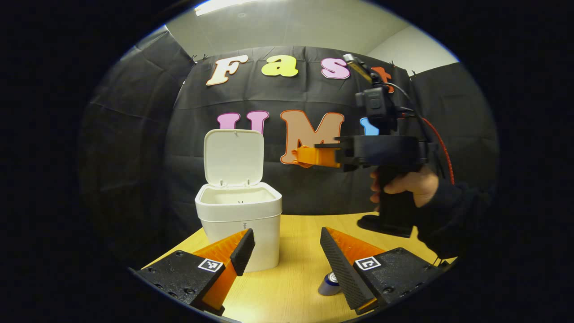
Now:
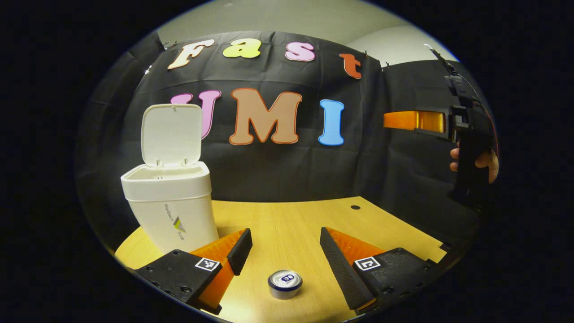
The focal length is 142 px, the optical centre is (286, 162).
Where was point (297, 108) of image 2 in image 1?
[340, 128]
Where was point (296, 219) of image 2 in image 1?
[340, 230]
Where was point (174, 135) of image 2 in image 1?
[236, 159]
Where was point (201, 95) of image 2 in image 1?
[248, 115]
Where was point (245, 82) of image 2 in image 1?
[290, 102]
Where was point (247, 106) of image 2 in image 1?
[296, 127]
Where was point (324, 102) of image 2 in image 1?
[364, 120]
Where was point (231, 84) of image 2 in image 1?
[276, 104]
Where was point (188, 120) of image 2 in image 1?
[250, 144]
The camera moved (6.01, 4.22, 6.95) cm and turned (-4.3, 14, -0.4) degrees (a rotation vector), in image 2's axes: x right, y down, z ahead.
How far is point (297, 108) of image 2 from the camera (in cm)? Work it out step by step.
In image 1: (340, 128)
Lens distortion: too large to triangulate
Depth ≈ 62.5 cm
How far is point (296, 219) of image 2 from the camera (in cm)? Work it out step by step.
In image 1: (340, 230)
Lens distortion: too large to triangulate
Depth ≈ 53.5 cm
